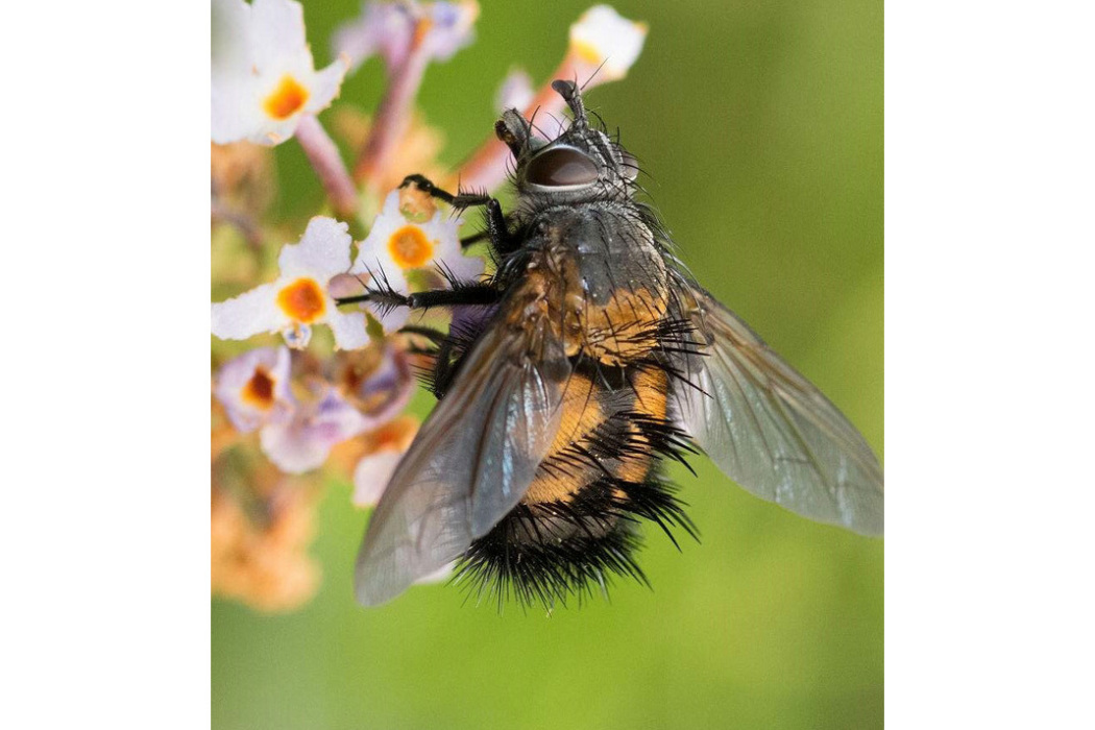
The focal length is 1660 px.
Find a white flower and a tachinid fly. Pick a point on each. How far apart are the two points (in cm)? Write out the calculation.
White flower: pixel (298, 293), depth: about 4.3 cm
Tachinid fly: pixel (588, 392), depth: about 4.1 cm
Gap in the image plane: about 0.8 cm
Depth gap = 4.3 - 4.1 = 0.2 cm
Straight-line distance = sqrt(gap in the image plane^2 + depth gap^2) = sqrt(0.8^2 + 0.2^2) = 0.8 cm
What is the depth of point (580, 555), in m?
0.043
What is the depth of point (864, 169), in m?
0.051
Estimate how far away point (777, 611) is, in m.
0.051
